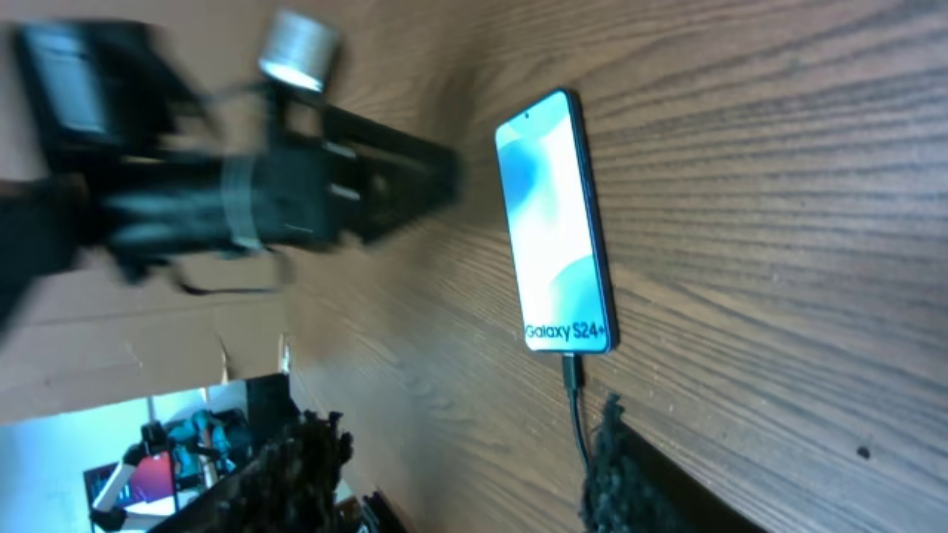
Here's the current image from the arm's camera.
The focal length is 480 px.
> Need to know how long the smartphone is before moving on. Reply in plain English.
Maybe 15.5cm.
